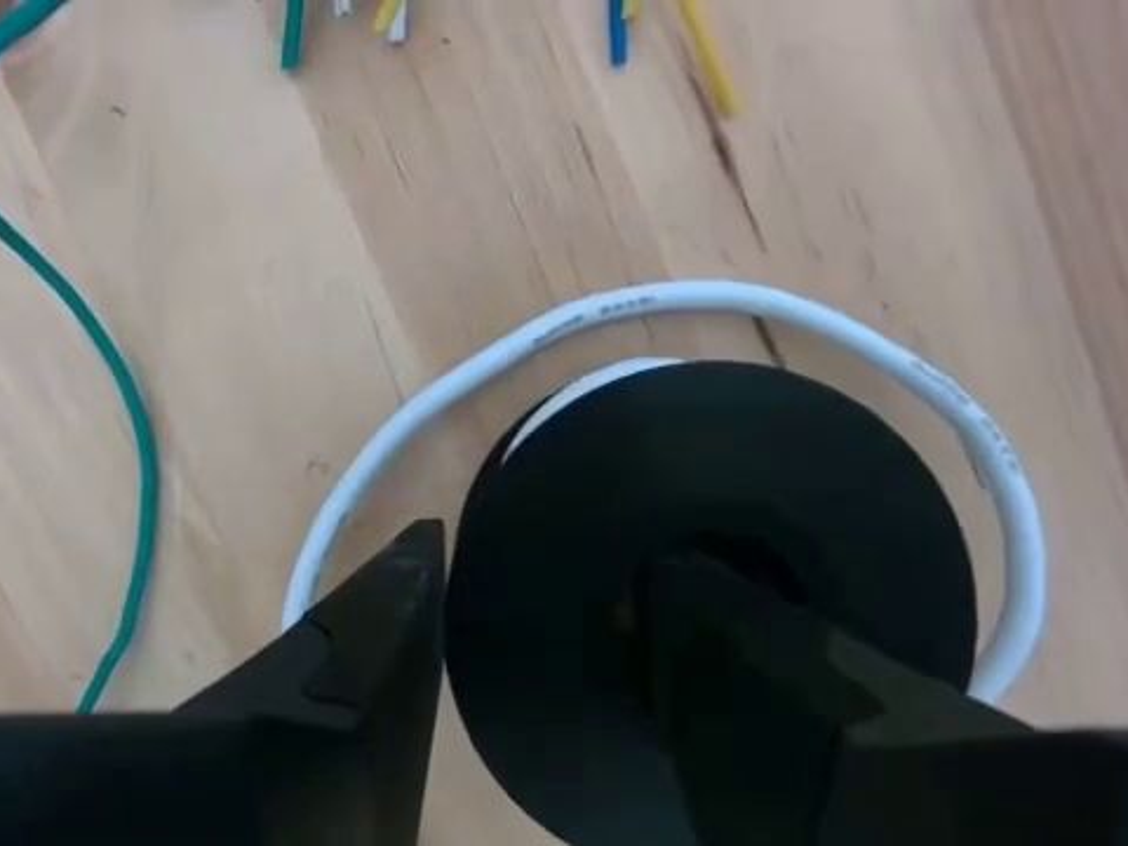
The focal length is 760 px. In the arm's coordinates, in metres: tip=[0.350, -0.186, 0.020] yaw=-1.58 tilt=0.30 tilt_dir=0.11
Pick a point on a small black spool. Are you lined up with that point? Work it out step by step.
Small black spool: pixel (717, 459)
Going straight down, the gripper lands at: (547, 556)
Offset right in the picture ≈ 0.021 m
Offset up in the picture ≈ 0.015 m
Picture right, in the arm's axes = (cos(yaw), sin(yaw)) = (cos(-1.58), sin(-1.58)) = (-0.009, -1.000)
Picture up, in the arm's axes = (-sin(yaw), cos(yaw)) = (1.000, -0.009)
Move = offset right * picture right + offset up * picture up = 0.021 * (-0.009, -1.000) + 0.015 * (1.000, -0.009) = (0.015, -0.021) m
Target = tip + move = (0.350, -0.186) + (0.015, -0.021) = (0.365, -0.207) m
Length of the move = sqrt(0.015^2 + (-0.021)^2) = 0.026 m
Lined up (within 0.02 m)? 0.026 >= 0.02, so no
